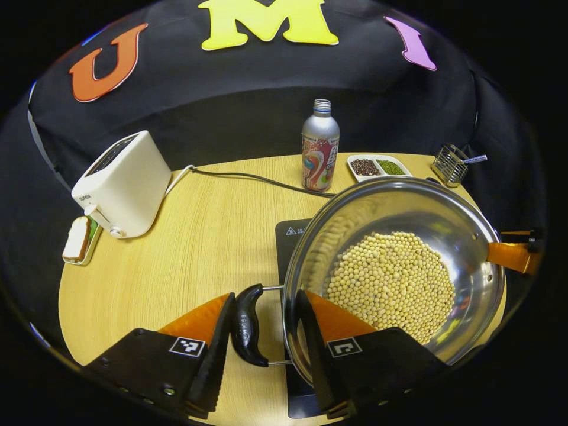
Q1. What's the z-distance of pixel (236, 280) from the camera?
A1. 0.244 meters

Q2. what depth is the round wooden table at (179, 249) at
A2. 0.277 meters

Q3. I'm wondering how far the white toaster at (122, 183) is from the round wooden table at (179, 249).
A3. 0.164 meters

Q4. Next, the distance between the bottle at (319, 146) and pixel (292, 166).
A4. 0.150 meters

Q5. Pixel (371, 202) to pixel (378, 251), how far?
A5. 0.065 meters

